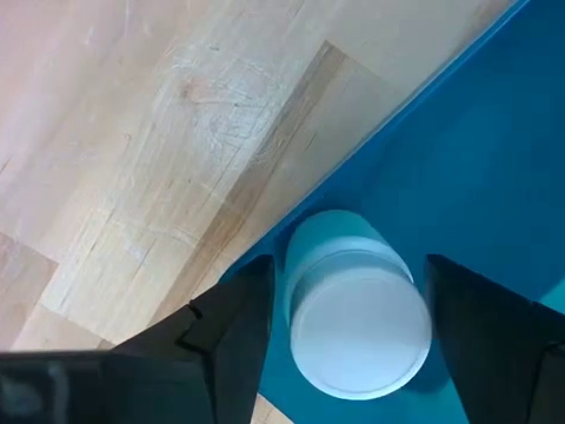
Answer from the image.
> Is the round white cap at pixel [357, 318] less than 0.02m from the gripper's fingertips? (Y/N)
N
